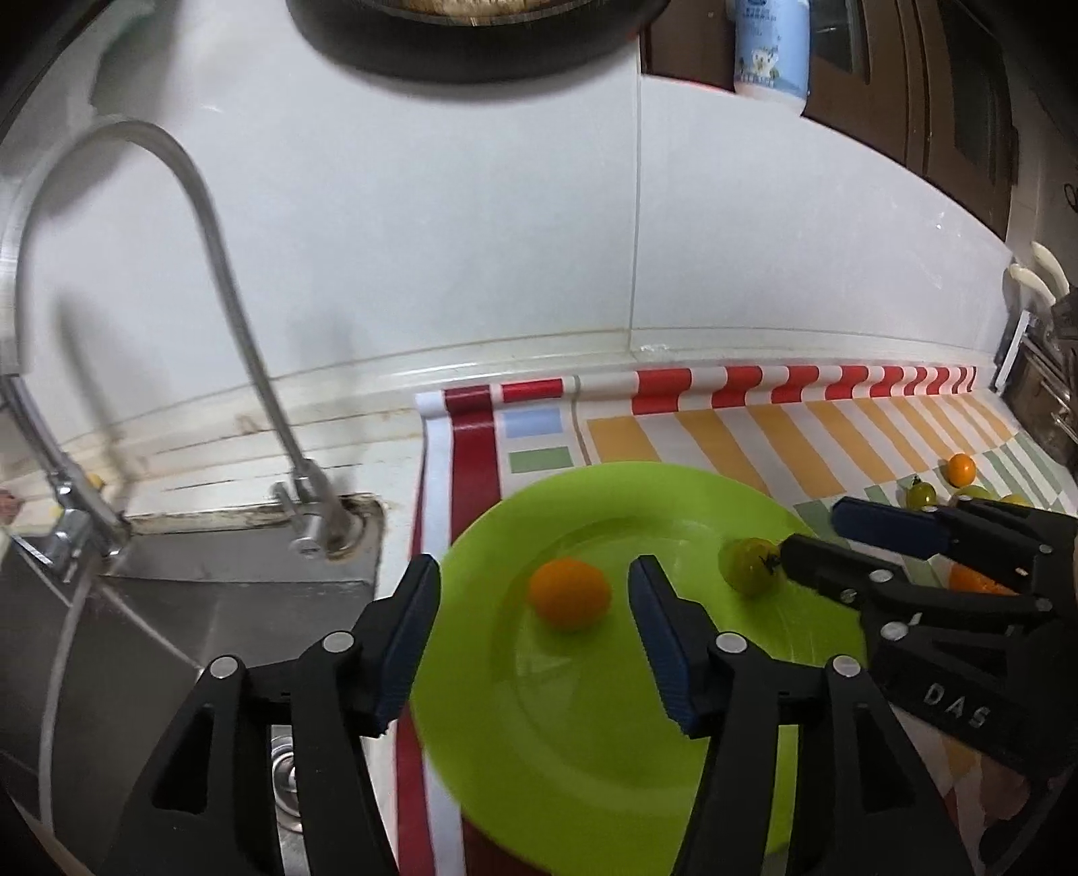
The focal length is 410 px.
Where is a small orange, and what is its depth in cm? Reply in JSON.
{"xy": [566, 591], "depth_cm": 16.9}
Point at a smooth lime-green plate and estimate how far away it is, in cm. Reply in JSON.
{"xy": [548, 734], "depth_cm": 14.3}
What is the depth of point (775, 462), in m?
0.27
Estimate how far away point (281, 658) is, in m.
0.19
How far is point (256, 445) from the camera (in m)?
0.28
